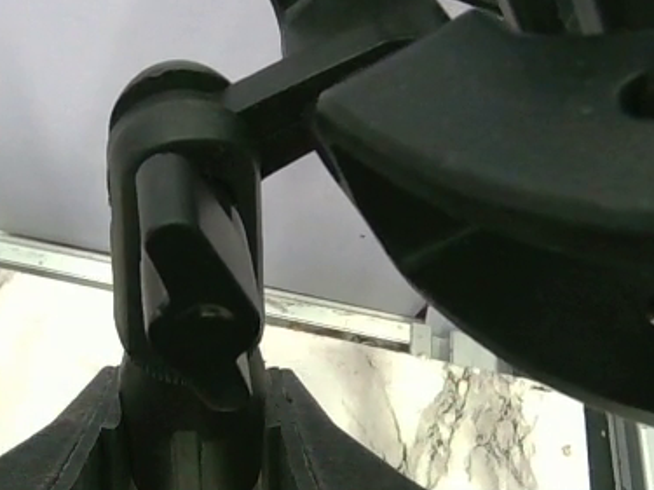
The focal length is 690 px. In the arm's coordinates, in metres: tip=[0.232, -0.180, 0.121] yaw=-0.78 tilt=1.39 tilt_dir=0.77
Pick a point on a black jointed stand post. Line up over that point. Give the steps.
Black jointed stand post: at (190, 276)
Spot straight below the gripper: (201, 387)
Error right in the image: about -0.006 m
Error up in the image: about -0.011 m (measured parallel to the ground, though from here the point appears above the landing spot)
Image right, in the arm's axes = (cos(yaw), sin(yaw)) = (cos(-0.78), sin(-0.78)) = (0.711, -0.703)
Image up, in the arm's axes = (-sin(yaw), cos(yaw)) = (0.703, 0.711)
Move = error right * image right + error up * image up = -0.006 * (0.711, -0.703) + (-0.011) * (0.703, 0.711) = (-0.012, -0.004) m
Target = tip + move = (0.232, -0.180) + (-0.012, -0.004) = (0.220, -0.184) m
Distance to move = sqrt((-0.012)^2 + (-0.004)^2) = 0.013 m
Lined up before the move (within 0.02 m)? 0.013 < 0.02, so yes
